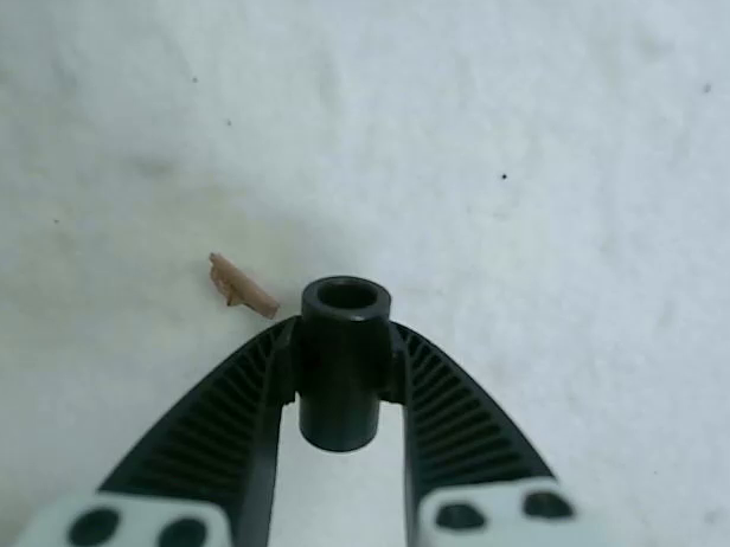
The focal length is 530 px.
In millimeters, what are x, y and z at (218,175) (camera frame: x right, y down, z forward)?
(-36, -24, 134)

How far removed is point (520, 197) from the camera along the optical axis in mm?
135

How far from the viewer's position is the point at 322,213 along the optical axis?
136mm

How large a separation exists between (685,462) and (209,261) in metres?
0.147

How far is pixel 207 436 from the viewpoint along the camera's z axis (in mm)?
95

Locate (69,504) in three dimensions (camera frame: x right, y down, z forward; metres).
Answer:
(-0.041, 0.032, 0.075)

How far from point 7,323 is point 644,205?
168 mm

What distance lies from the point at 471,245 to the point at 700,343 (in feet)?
0.231

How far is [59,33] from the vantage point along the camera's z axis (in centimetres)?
12.6

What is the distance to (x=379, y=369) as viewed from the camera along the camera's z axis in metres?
0.121

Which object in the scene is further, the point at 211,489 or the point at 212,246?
the point at 212,246

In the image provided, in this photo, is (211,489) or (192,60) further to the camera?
(192,60)

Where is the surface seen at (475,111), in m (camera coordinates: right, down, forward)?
(0.027, -0.039, 0.130)

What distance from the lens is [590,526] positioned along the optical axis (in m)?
0.074

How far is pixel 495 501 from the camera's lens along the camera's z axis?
7.8 centimetres

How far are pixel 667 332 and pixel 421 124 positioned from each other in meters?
0.087

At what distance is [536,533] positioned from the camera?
73 millimetres

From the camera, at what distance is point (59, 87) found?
0.129m

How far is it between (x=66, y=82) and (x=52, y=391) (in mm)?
80

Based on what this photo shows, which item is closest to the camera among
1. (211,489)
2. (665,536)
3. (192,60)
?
(211,489)

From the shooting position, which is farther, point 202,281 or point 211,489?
point 202,281

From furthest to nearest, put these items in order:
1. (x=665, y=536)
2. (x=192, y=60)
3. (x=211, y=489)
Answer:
1. (x=665, y=536)
2. (x=192, y=60)
3. (x=211, y=489)

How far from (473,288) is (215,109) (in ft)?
0.259
